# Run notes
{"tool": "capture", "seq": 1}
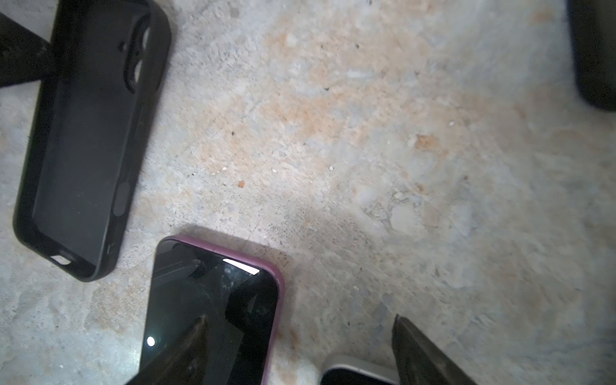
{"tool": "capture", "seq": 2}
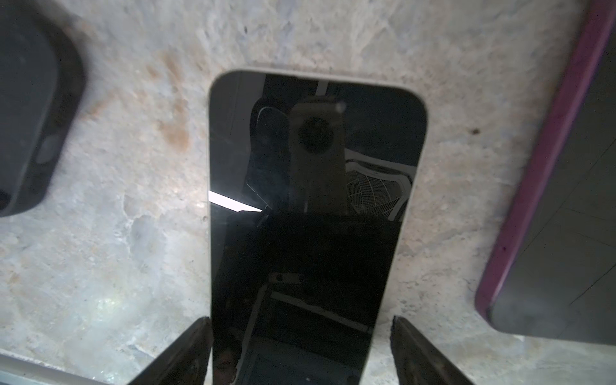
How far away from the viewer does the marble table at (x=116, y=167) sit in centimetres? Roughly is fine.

9 centimeters

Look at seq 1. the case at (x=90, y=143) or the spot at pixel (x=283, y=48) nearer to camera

the spot at pixel (x=283, y=48)

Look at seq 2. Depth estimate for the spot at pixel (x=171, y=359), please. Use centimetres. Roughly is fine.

7 centimeters

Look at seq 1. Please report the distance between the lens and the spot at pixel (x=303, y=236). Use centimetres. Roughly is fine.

11 centimeters

